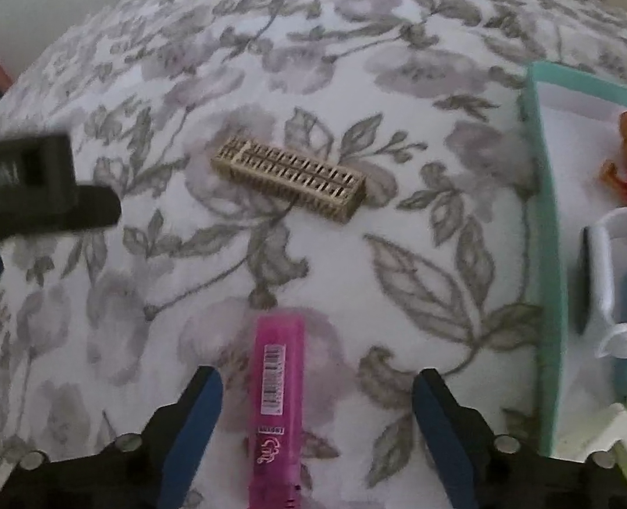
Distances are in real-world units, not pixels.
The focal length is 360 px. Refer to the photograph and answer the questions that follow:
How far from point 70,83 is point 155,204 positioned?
32.3 centimetres

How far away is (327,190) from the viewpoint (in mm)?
153

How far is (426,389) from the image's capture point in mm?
101

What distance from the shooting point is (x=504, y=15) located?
0.667 feet

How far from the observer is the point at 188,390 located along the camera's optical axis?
0.319ft

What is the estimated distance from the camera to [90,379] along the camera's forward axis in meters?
0.15

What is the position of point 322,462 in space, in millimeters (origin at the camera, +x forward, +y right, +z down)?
(117, 3, 77)

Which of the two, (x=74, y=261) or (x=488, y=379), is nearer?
(x=488, y=379)

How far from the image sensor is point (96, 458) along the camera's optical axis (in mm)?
65

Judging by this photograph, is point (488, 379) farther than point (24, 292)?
No

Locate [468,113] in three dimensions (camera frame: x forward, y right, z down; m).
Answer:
(0.177, 0.086, -0.081)

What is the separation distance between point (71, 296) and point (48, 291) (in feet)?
0.09

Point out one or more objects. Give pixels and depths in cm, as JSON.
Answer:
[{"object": "glossy pink plastic lighter", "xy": [275, 414], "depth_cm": 11.9}, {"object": "teal tray", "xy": [549, 275], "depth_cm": 11.7}]

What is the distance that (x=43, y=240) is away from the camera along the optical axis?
0.683 ft

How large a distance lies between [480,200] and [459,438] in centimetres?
11.3

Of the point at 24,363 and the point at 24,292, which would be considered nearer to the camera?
the point at 24,363

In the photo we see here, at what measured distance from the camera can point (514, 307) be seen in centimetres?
12.8

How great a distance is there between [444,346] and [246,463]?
0.295 feet
